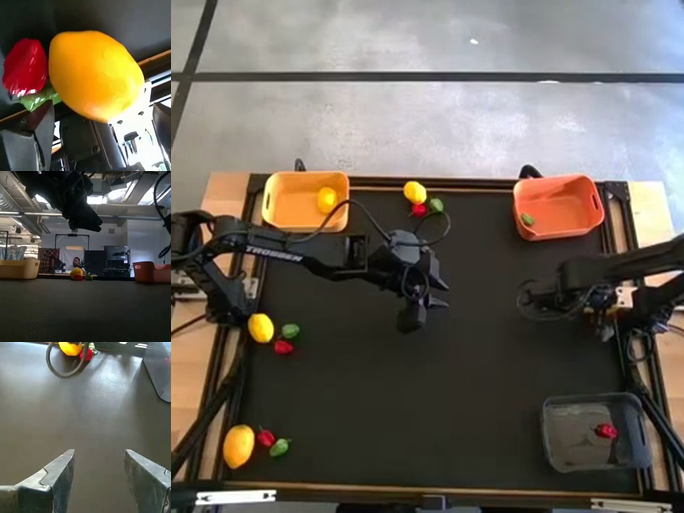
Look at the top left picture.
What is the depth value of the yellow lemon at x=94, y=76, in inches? about 3.6 inches
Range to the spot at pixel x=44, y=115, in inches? about 3.1 inches
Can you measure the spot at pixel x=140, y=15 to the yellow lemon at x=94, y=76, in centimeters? about 6.5 centimeters
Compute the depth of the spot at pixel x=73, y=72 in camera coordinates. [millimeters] about 92 millimeters
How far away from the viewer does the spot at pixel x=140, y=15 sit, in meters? about 0.114 meters
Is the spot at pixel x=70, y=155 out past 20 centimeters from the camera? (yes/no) no
